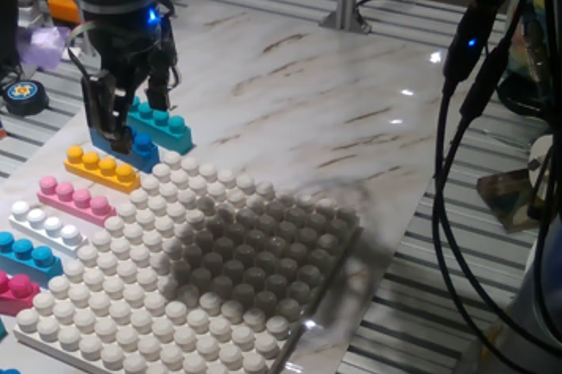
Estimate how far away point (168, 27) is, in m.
0.801
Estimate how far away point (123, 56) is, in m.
0.729
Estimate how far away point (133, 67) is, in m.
0.759
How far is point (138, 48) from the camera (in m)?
0.727
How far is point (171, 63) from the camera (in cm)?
83.4
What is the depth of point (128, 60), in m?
0.753
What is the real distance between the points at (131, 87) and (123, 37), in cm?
6.2
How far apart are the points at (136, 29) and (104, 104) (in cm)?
8.1
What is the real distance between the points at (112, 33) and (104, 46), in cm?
1.9
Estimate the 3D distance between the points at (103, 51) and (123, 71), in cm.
3.1
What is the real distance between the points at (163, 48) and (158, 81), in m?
0.038
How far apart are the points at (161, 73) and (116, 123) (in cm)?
8.7
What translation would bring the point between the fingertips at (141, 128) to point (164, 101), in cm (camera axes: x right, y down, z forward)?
2.6, -3.4, 1.4
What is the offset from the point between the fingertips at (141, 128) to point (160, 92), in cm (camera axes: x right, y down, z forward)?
2.1, -4.4, 0.6
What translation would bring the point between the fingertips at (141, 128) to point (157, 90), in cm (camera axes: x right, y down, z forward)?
1.8, -4.6, 0.7
